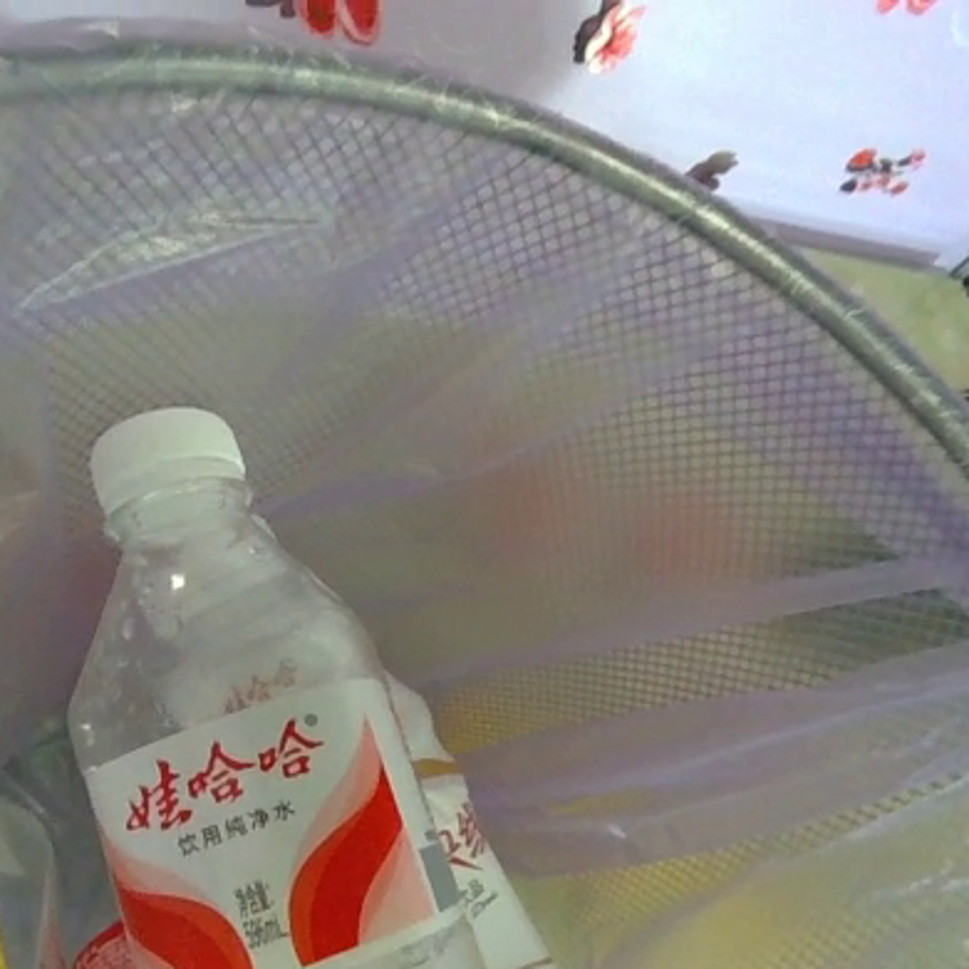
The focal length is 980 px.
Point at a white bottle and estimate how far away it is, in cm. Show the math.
Position in the image: (271, 848)
Endpoints: (116, 880), (413, 778)
Span in the image = √((413 − 116)² + (880 − 778)²) = 314 px
True span ≈ 5.7 cm
Depth = focal length × true span ÷ span in the image = 980 × 5.7 ÷ 314 = 17.8 cm
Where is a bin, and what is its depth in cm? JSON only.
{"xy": [796, 705], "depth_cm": 23.1}
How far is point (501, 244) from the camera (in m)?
0.186
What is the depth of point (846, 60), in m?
0.602
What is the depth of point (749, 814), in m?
0.247
